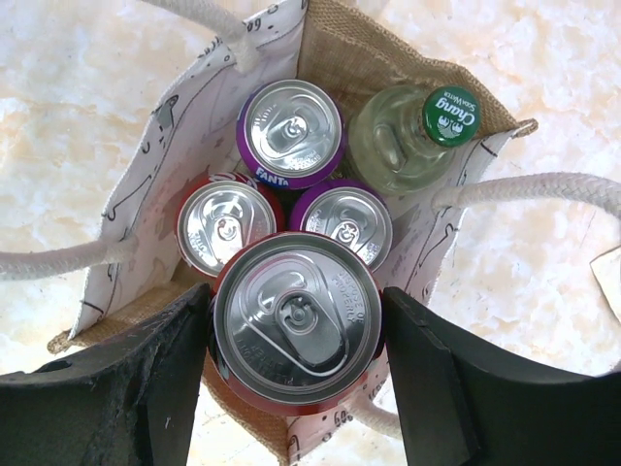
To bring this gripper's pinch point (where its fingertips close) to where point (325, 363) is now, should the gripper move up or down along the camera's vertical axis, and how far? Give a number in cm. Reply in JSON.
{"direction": "down", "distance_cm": 2.1}

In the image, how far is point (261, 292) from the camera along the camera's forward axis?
127mm

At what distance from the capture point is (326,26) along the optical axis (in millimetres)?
196

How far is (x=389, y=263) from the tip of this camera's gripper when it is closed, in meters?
0.108

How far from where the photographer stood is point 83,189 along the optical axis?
308mm

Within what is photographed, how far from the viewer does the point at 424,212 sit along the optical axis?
0.756ft

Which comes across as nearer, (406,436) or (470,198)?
(406,436)

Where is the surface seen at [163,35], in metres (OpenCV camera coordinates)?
(-0.120, -0.163, 0.306)

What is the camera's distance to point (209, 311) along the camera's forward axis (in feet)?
0.410

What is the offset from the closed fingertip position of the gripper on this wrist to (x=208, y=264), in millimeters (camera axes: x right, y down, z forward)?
(-52, -5, 59)

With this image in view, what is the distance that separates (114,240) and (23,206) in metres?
0.192

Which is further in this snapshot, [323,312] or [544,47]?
[544,47]

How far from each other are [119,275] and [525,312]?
1.152ft

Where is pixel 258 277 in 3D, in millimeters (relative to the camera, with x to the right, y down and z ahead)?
(-17, 14, 127)

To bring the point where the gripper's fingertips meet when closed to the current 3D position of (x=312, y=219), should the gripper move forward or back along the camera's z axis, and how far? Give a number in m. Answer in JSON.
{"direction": "forward", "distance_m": 0.067}

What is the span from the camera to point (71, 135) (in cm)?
30.4

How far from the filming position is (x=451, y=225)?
0.188 m

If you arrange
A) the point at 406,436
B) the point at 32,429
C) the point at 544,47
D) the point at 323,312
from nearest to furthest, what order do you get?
1. the point at 32,429
2. the point at 406,436
3. the point at 323,312
4. the point at 544,47

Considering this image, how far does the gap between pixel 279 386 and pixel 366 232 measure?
0.383 feet

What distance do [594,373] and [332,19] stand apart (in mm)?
411

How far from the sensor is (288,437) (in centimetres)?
19.0

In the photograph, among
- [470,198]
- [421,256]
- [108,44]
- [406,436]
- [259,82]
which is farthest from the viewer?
[108,44]

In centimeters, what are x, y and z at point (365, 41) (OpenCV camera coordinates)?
(2.8, -9.9, 19.1)

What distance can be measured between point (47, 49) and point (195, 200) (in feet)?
0.704

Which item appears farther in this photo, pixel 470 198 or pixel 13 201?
pixel 13 201

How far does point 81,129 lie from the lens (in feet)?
0.999

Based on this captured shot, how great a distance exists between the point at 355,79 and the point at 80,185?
0.769 feet
